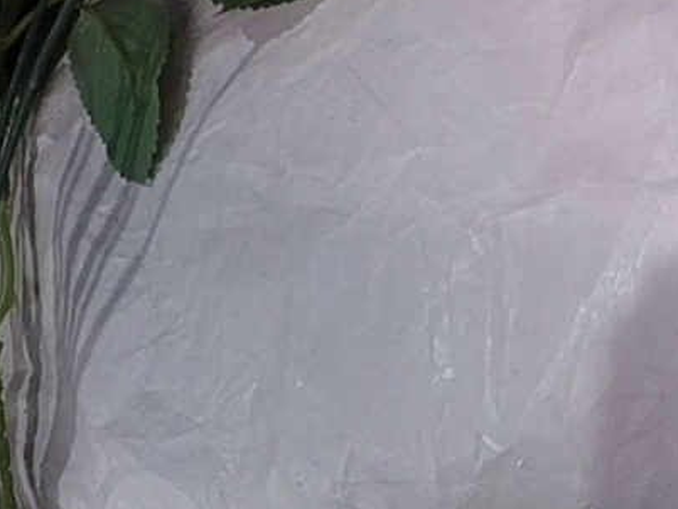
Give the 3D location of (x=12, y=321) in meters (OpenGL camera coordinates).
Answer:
(-0.097, -0.018, -0.151)

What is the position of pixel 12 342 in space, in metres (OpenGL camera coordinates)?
(-0.097, -0.025, -0.150)

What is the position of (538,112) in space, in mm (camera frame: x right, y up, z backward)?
(31, 23, -84)

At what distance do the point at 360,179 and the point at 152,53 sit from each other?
0.062 m

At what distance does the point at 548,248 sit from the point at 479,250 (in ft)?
0.036

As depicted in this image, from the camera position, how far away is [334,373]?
9.6 centimetres

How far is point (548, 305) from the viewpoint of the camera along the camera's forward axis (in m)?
0.080

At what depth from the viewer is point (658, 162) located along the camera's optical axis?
0.074 metres

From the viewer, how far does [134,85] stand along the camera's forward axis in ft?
0.405

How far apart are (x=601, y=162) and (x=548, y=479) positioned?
4.7 centimetres

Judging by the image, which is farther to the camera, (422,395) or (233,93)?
(233,93)

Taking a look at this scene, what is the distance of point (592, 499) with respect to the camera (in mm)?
72

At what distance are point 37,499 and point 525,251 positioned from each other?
143 mm

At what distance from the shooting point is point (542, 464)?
0.077 meters

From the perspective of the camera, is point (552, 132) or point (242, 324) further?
point (242, 324)

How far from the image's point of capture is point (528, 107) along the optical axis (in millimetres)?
85

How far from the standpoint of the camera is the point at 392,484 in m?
0.088

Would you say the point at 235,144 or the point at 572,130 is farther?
the point at 235,144

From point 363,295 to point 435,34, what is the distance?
47 mm

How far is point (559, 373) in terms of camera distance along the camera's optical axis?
0.256 ft

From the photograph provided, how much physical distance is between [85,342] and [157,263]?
0.103 feet
